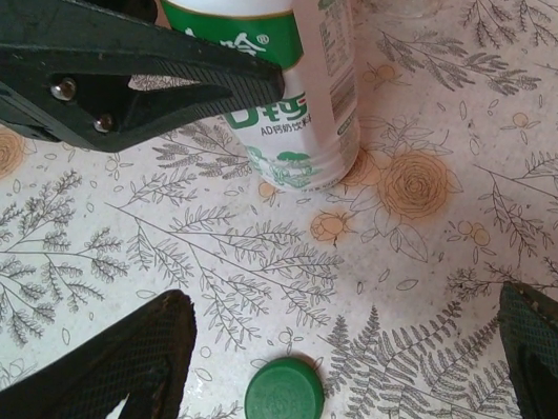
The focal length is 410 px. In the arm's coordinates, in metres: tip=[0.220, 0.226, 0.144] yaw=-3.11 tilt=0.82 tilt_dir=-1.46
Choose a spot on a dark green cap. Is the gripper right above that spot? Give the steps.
Dark green cap: at (286, 390)
Spot straight below the gripper: (366, 313)
Gap right in the image ≈ -0.042 m
Gap up in the image ≈ -0.037 m
Image right, in the arm's axes = (cos(yaw), sin(yaw)) = (cos(-3.11), sin(-3.11)) = (-1.000, -0.032)
Image up, in the arm's axes = (-sin(yaw), cos(yaw)) = (0.032, -1.000)
Move = gap right × image right + gap up × image up = -0.042 × (-1.000, -0.032) + (-0.037) × (0.032, -1.000) = (0.041, 0.038) m
Goal = tip + move = (0.220, 0.226) + (0.041, 0.038) = (0.261, 0.264) m
Length of the move = √(0.041² + 0.038²) = 0.056 m
Lined up (within 0.02 m)? 0.056 ≥ 0.02, so no
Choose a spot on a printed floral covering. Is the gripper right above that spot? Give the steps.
Printed floral covering: at (515, 161)
Spot straight below the gripper: (366, 313)
Gap right in the image ≈ 0.091 m
Gap up in the image ≈ 0.083 m
Image right, in the arm's axes = (cos(yaw), sin(yaw)) = (cos(-3.11), sin(-3.11)) = (-1.000, -0.032)
Image up, in the arm's axes = (-sin(yaw), cos(yaw)) = (0.032, -1.000)
Move = gap right × image right + gap up × image up = 0.091 × (-1.000, -0.032) + 0.083 × (0.032, -1.000) = (-0.088, -0.086) m
Goal = tip + move = (0.220, 0.226) + (-0.088, -0.086) = (0.132, 0.140) m
Length of the move = √((-0.088)² + (-0.086)²) = 0.123 m
Lined up (within 0.02 m)? 0.123 ≥ 0.02, so no
